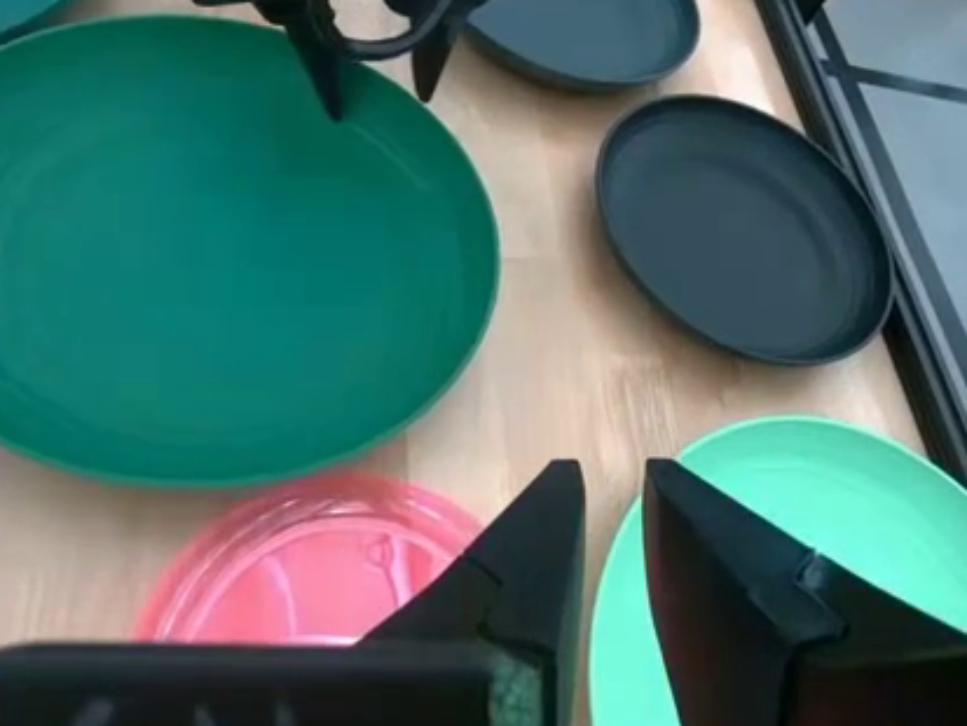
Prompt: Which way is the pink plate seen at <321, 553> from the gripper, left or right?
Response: The answer is left.

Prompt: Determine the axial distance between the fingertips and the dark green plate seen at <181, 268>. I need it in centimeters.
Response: The dark green plate seen at <181, 268> is 24 cm ahead.

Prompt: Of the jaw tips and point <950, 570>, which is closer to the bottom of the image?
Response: Point <950, 570> is closer to the bottom edge than the jaw tips.

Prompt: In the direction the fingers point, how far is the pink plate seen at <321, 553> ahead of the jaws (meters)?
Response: Roughly 0.16 m.

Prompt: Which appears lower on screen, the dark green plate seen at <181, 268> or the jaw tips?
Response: In the picture, the jaw tips appear lower than the dark green plate seen at <181, 268>.

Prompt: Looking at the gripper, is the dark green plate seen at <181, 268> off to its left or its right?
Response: For the dark green plate seen at <181, 268>, it's left.

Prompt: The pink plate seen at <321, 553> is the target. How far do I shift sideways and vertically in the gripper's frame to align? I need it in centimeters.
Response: To line the gripper up with the pink plate seen at <321, 553> in its own frame, it should move 10 cm to the left and 12 cm down.

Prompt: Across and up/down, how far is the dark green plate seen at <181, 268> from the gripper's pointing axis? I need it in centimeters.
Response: To line the gripper up with the dark green plate seen at <181, 268> in its own frame, it should move 17 cm to the left and 3 cm down.

